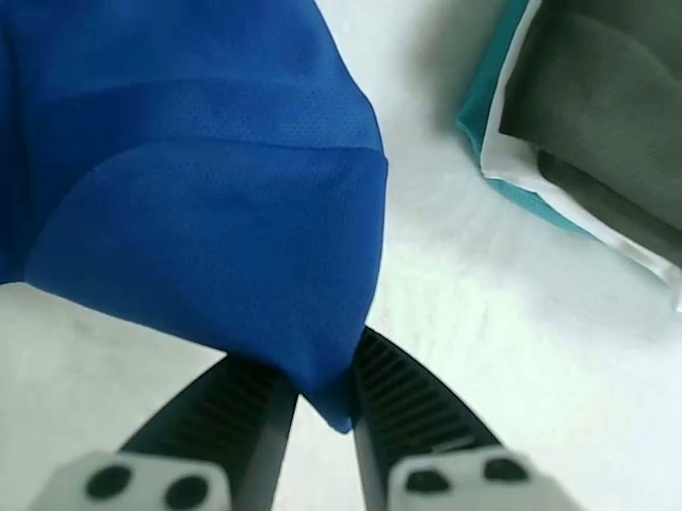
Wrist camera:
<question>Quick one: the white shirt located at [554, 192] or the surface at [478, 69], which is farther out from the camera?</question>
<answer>the surface at [478, 69]</answer>
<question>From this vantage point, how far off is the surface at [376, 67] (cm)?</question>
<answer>The depth is 18.4 cm.</answer>
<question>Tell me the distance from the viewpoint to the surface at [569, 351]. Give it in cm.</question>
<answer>Close to 20.9 cm.</answer>
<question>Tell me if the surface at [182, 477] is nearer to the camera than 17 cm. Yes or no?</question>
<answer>yes</answer>
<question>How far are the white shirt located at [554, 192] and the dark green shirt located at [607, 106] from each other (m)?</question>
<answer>It comes to 0.030 m.</answer>
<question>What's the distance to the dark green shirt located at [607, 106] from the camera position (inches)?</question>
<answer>Its depth is about 5.3 in.</answer>
